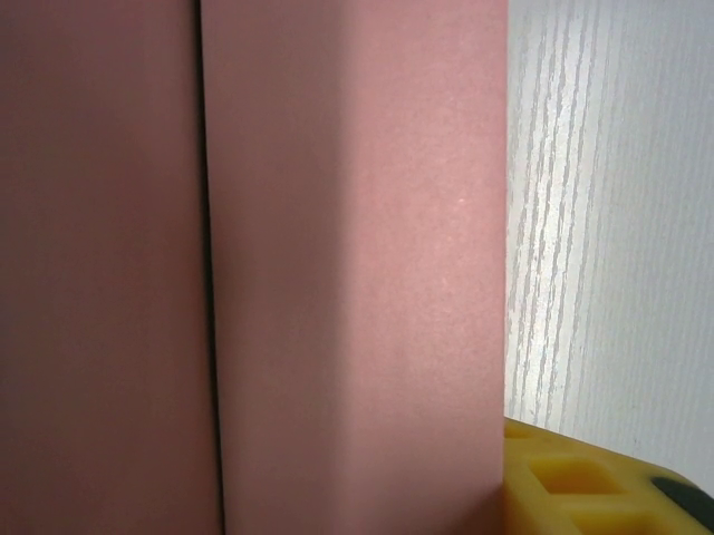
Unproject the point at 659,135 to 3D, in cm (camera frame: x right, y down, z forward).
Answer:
(10.7, -4.6, 15.1)

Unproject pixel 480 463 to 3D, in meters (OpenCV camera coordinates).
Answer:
(0.018, 0.028, 0.061)

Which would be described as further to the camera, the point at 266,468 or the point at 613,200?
the point at 613,200

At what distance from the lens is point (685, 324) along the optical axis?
160 mm

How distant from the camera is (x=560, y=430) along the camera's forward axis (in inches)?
6.53

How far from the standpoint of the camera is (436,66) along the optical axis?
5.6cm

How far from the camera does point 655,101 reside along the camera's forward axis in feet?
0.492

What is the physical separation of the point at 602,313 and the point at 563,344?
0.059 feet

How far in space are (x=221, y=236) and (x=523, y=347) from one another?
13.3cm

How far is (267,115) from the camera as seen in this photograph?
0.058 meters

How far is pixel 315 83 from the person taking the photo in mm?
56

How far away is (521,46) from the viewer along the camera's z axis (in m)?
0.149

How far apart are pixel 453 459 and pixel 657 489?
2.8 cm

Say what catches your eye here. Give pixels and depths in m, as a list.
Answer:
- pink card [336, 269]: 0.057 m

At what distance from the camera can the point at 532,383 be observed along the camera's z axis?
0.537ft

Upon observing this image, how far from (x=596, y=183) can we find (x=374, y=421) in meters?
0.136
